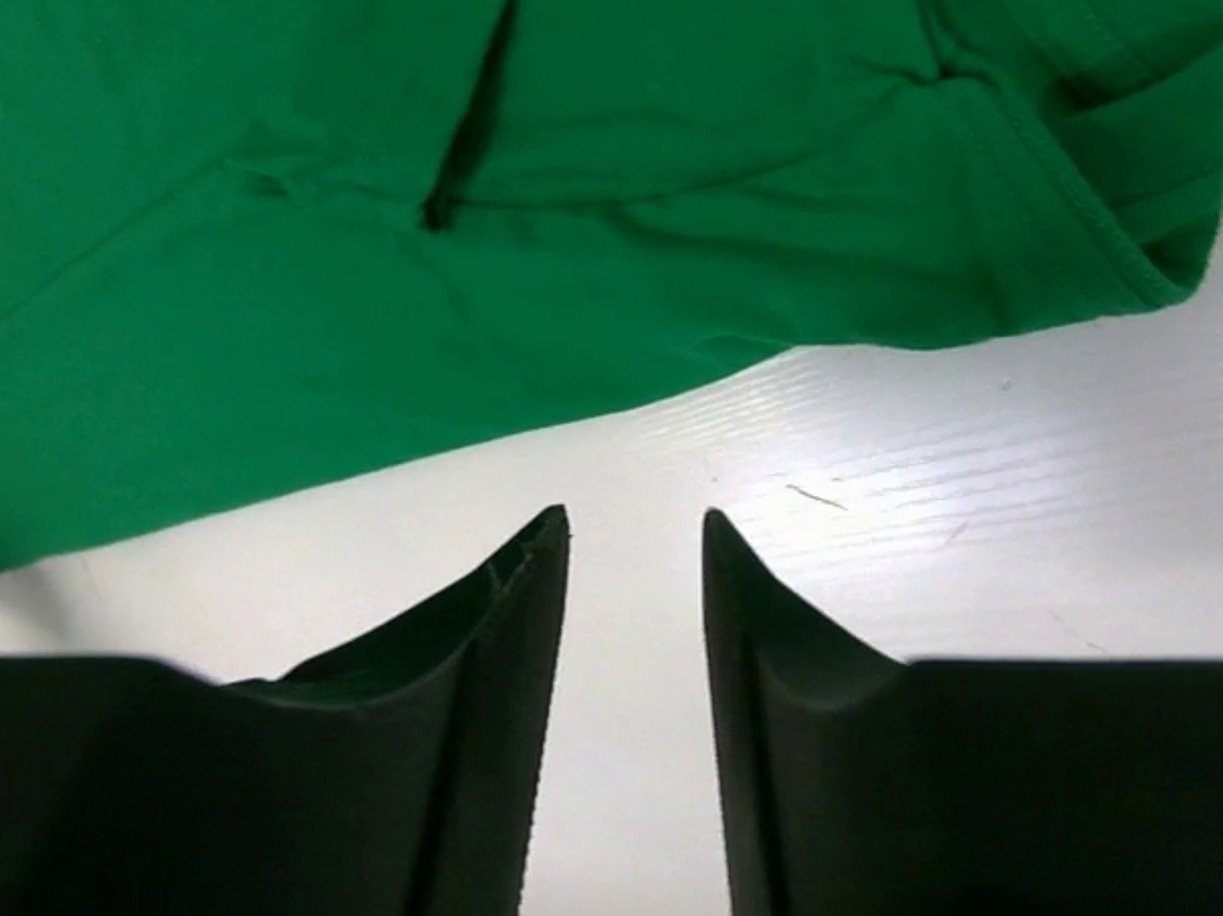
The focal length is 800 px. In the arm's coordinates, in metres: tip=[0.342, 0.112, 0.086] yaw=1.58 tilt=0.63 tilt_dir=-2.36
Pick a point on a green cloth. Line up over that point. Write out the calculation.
Green cloth: at (693, 160)
Spot straight below the gripper: (768, 395)
Offset right in the image ~ -0.021 m
Offset up in the image ~ 0.058 m
Image right, in the arm's axes = (cos(yaw), sin(yaw)) = (cos(1.58), sin(1.58)) = (-0.009, 1.000)
Image up, in the arm's axes = (-sin(yaw), cos(yaw)) = (-1.000, -0.009)
Move = offset right * image right + offset up * image up = -0.021 * (-0.009, 1.000) + 0.058 * (-1.000, -0.009) = (-0.058, -0.022) m
Goal = tip + move = (0.342, 0.112) + (-0.058, -0.022) = (0.284, 0.090) m
Length of the move = sqrt((-0.058)**2 + (-0.022)**2) = 0.062 m
Lined up to begin with (within 0.02 m)? 0.062 >= 0.02, so no
